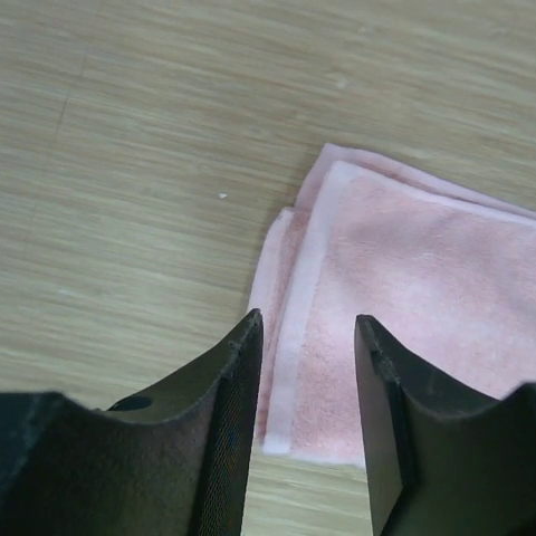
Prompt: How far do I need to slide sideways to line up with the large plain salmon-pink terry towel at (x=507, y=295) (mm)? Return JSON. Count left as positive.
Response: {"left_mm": -123}

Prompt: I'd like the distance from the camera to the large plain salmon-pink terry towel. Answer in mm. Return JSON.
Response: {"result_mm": 280}

